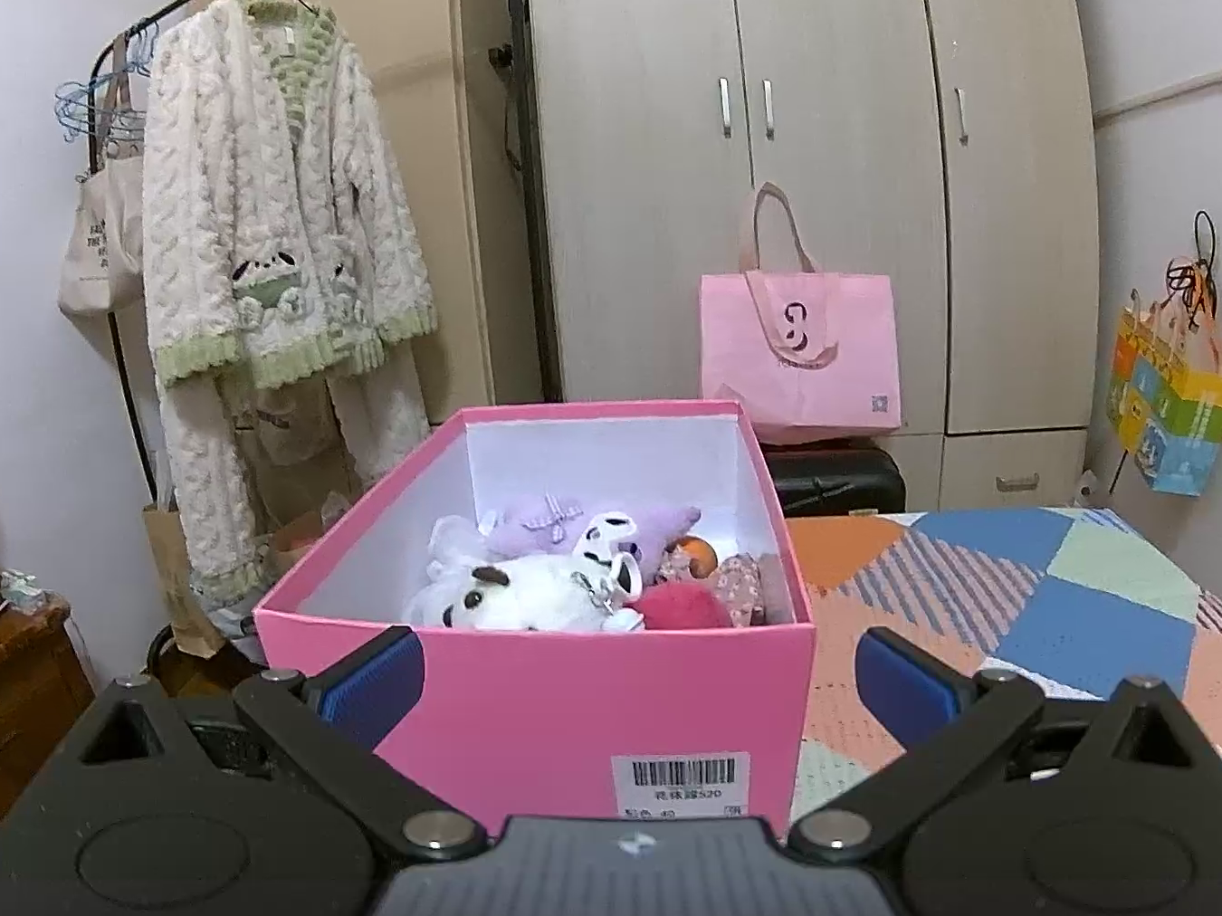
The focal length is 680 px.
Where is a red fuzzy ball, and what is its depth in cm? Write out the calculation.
Location: (679, 605)
Edge pixels: (633, 607), (721, 604)
Span in the image = sqrt((721 - 633)^2 + (607 - 604)^2) = 88 px
Actual span: about 4.2 cm
Depth = focal length * actual span / span in the image = 680 * 4.2 / 88 = 32.5 cm
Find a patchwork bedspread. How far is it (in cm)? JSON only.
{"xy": [1077, 605], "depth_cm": 37.5}
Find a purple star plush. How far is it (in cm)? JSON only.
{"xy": [552, 524], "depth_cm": 39.2}
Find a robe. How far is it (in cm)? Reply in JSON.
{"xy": [272, 234], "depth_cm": 84.8}
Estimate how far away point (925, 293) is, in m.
1.099
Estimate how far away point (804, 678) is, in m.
0.214
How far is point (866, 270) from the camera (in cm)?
109.2
